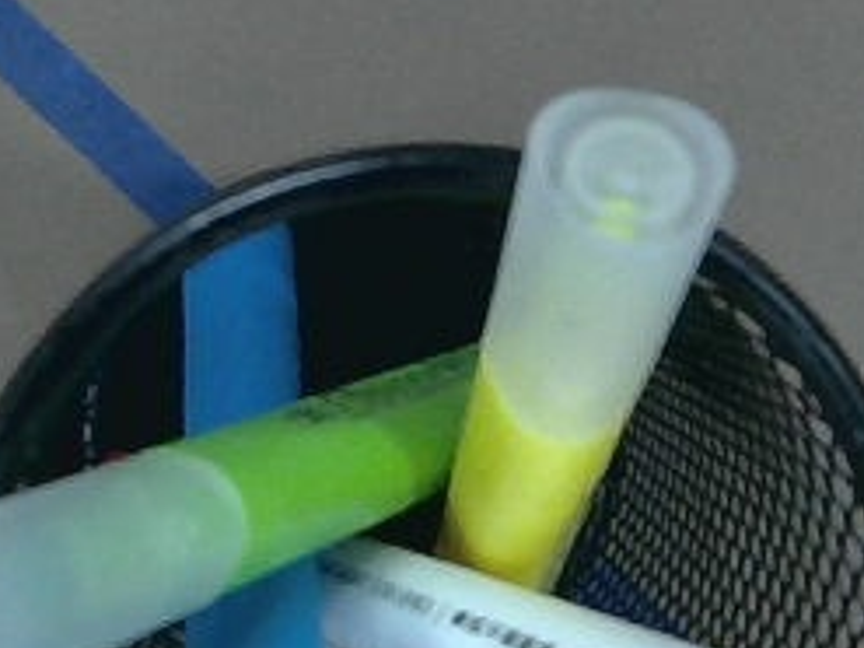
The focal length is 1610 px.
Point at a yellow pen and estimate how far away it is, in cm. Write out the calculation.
Position in the image: (627, 173)
Edges: (490, 305), (652, 359)
Size in pixels = √((652 − 490)² + (359 − 305)²) = 171 px
Real size ≈ 1.5 cm
Distance from the camera = focal length × real size / size in pixels = 1610 × 1.5 / 171 = 14.1 cm
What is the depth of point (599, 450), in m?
0.16
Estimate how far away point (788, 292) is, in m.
0.15
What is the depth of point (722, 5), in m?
0.24
